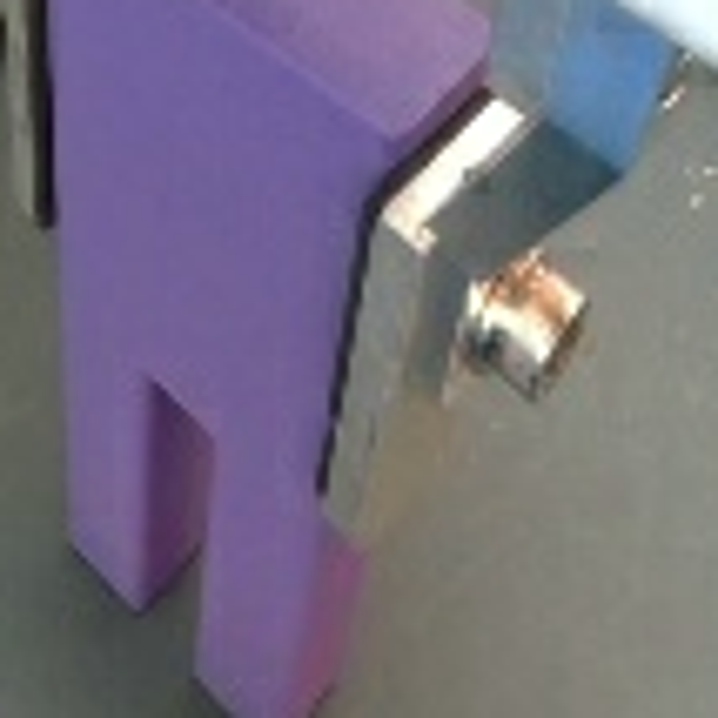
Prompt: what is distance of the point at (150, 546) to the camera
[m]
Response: Approximately 0.186 meters.

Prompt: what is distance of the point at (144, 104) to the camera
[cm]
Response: Roughly 14.0 centimeters.

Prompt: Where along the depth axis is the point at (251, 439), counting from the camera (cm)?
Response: The point at (251, 439) sits about 15.6 centimeters away.

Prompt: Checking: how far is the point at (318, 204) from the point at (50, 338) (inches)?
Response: About 4.4 inches.

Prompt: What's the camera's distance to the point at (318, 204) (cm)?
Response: About 12.9 centimeters from the camera.

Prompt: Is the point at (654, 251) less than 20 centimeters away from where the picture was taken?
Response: no

